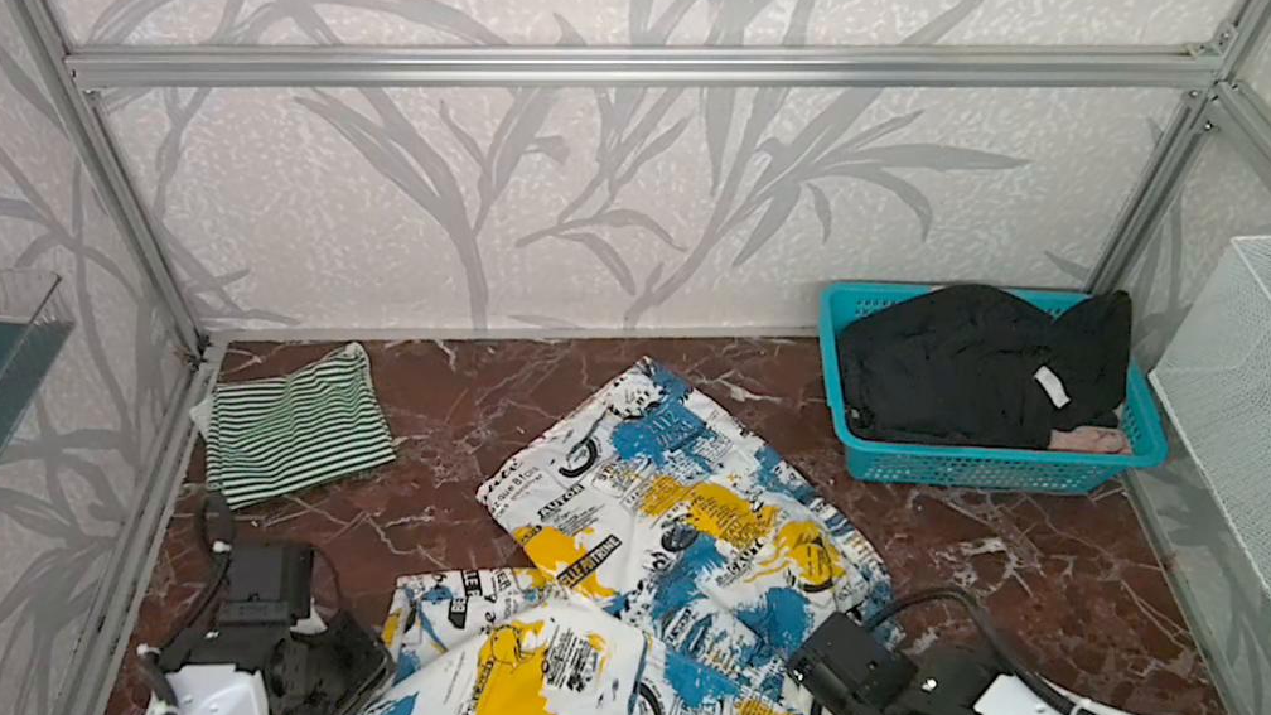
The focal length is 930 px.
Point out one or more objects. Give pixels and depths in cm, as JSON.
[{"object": "black garment", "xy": [932, 365], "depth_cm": 107.9}, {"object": "teal plastic laundry basket", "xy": [1069, 463], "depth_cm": 102.7}]
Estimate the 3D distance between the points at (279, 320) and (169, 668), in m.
0.751
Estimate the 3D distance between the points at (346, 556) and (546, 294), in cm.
43.1
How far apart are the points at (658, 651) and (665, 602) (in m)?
0.057
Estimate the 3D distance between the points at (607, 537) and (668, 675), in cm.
16.8
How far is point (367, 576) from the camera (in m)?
1.013
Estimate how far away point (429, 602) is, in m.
0.977
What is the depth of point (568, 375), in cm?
120.8
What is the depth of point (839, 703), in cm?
69.2
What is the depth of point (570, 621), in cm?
95.2
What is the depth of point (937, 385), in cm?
106.1
